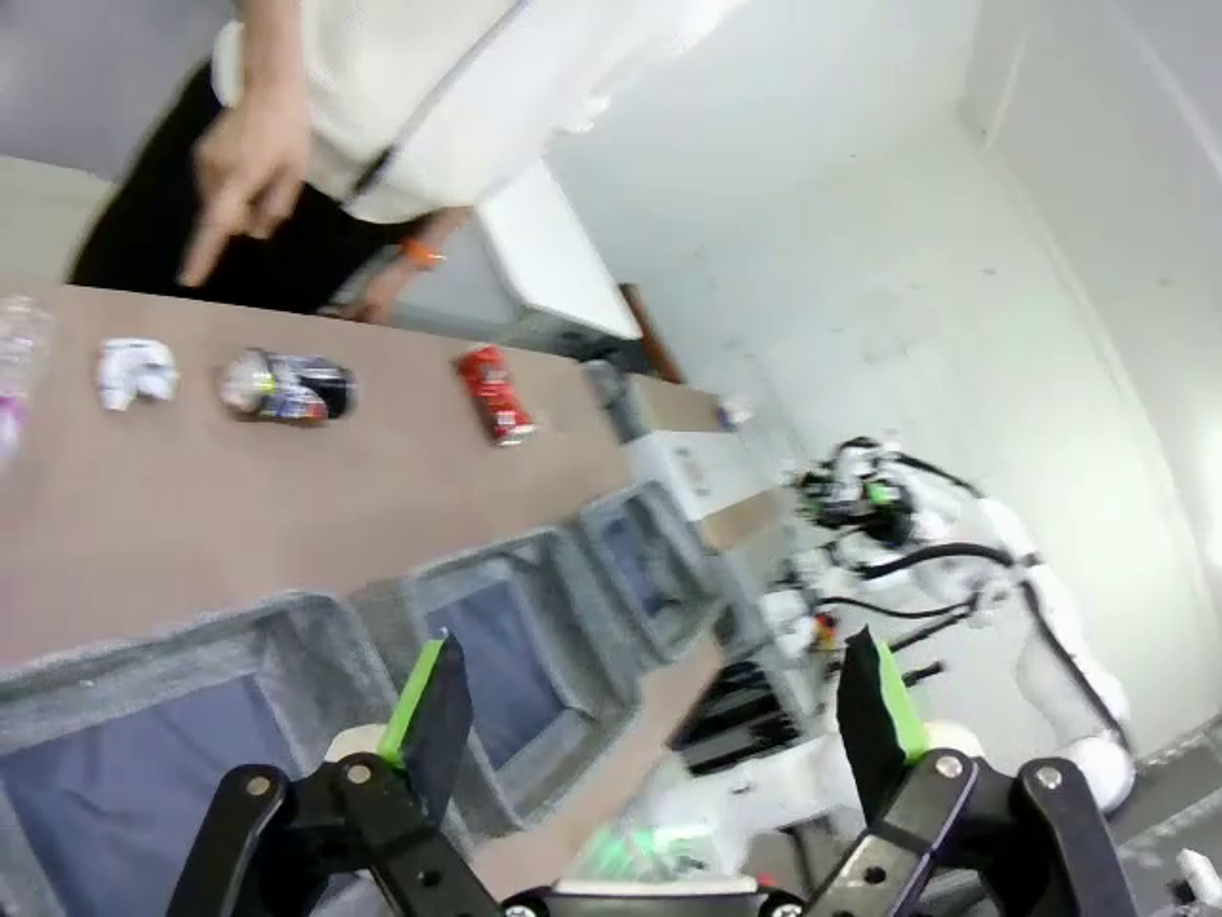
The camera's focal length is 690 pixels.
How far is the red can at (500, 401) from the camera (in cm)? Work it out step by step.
Physical span: about 12.8 cm
Opposite edges: (474, 349), (519, 440)
Span in the image = sqrt((519 - 474)^2 + (440 - 349)^2) = 102 px
Distance = focal length * physical span / span in the image = 690 * 12.8 / 102 = 86.6 cm
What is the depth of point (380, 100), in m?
0.56
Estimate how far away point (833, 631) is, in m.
2.34
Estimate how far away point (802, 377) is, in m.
3.60
